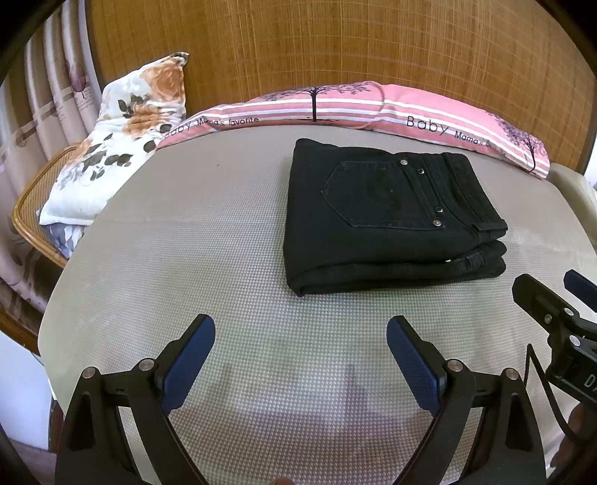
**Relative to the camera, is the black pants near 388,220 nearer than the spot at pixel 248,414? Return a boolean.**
False

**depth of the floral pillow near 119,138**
Around 46 centimetres.

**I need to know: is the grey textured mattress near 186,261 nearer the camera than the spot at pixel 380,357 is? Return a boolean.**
False

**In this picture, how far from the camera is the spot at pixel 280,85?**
Around 52 centimetres.

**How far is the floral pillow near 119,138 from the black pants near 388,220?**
Around 74 centimetres.

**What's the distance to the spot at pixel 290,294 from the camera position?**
Around 21 centimetres.

